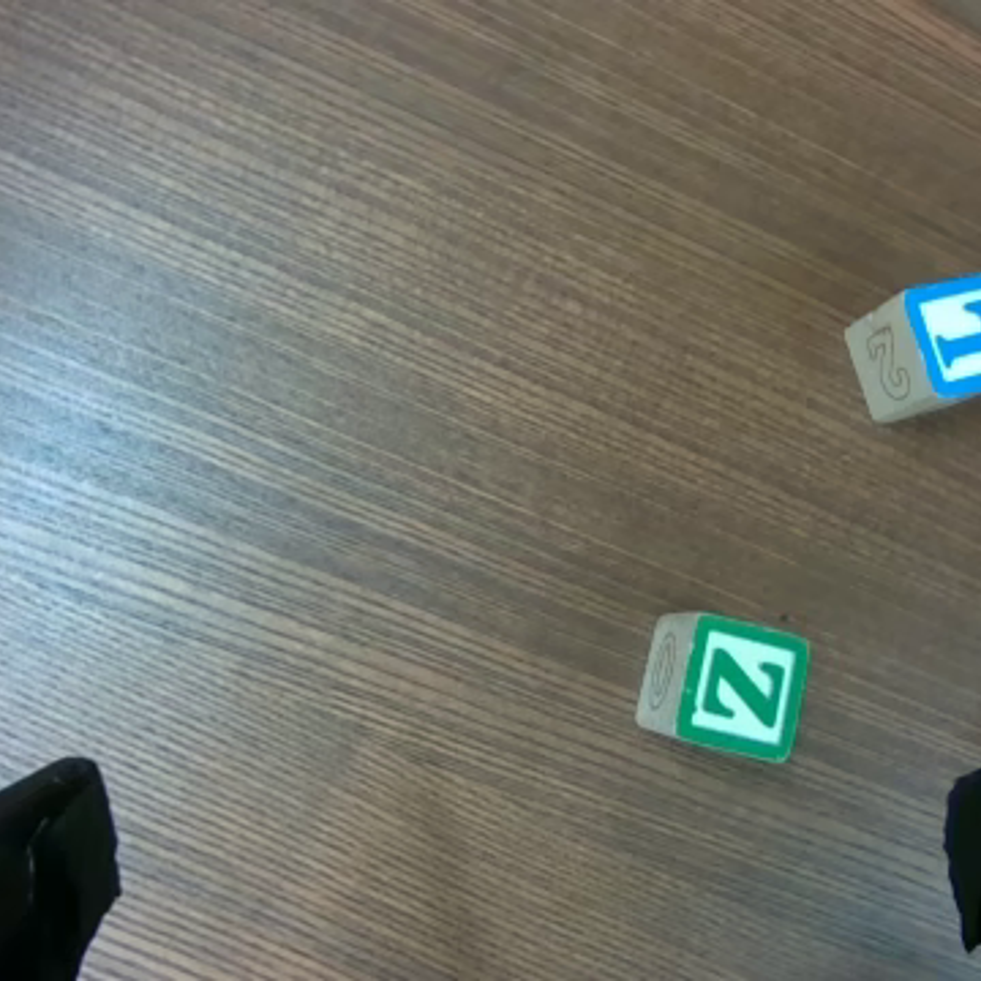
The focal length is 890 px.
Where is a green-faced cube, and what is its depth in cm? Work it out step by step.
Location: (723, 682)
Edge pixels: (646, 665), (800, 702)
Span in the image = sqrt((800 - 646)^2 + (702 - 665)^2) = 158 px
True span: about 3.9 cm
Distance = focal length * true span / span in the image = 890 * 3.9 / 158 = 22.0 cm
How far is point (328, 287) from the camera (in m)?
0.240
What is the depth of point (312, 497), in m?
0.229
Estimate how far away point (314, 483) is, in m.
0.230
